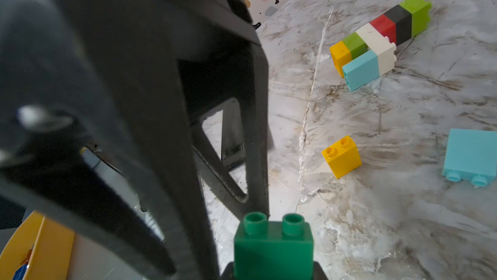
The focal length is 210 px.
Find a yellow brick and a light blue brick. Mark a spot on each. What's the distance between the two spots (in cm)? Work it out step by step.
Yellow brick: pixel (341, 155), depth ≈ 20.0 cm
Light blue brick: pixel (471, 156), depth ≈ 16.8 cm
Offset across the image ≈ 9.6 cm
Depth offset = 20.0 - 16.8 = 3.2 cm
Distance = √(offset across the image² + depth offset²) = √(9.6² + 3.2²) = 10.1 cm
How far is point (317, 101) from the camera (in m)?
0.300
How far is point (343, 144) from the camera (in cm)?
20.1
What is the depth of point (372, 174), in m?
0.215
